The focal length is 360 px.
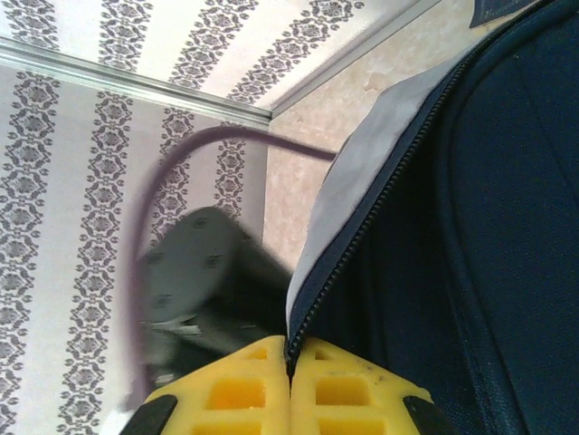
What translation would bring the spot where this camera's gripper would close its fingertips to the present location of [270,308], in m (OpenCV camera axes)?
(-0.009, 0.002, 0.060)

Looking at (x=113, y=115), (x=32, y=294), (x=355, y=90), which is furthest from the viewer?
(x=113, y=115)

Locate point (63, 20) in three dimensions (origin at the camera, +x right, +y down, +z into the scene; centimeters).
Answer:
(-37.7, -33.4, 58.7)

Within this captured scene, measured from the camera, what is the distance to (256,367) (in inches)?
2.90

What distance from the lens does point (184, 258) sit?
0.15m

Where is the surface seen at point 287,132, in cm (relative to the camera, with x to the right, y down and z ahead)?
(-0.5, -19.2, 77.5)

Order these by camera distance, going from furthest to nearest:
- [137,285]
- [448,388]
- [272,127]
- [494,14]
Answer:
[272,127] > [494,14] > [137,285] > [448,388]

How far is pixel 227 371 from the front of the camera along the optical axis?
0.07 metres

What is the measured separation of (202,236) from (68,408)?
73.1 centimetres

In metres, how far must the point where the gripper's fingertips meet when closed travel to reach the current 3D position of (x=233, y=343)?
0.06

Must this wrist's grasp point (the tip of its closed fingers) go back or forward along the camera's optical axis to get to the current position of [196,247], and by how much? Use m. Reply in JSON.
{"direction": "forward", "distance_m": 0.058}

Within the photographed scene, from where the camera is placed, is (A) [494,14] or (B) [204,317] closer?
(B) [204,317]

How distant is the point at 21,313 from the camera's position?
64.5 centimetres

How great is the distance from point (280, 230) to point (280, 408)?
69.5 cm

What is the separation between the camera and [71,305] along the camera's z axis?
2.248 feet

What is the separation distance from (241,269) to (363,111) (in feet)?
1.56

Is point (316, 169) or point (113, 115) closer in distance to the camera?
point (316, 169)

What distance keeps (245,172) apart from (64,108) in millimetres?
402

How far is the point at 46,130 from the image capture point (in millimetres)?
685

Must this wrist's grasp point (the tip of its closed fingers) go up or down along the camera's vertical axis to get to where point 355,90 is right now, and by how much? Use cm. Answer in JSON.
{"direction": "up", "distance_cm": 24.9}

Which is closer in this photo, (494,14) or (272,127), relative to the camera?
(494,14)

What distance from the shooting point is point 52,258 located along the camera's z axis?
67.6cm

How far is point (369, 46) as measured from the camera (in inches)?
22.03

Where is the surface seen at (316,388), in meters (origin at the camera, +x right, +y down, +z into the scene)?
(0.005, 0.032, 0.069)

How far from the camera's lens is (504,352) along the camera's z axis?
0.12 m

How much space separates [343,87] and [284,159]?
21.6 cm

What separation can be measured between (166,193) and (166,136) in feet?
0.43
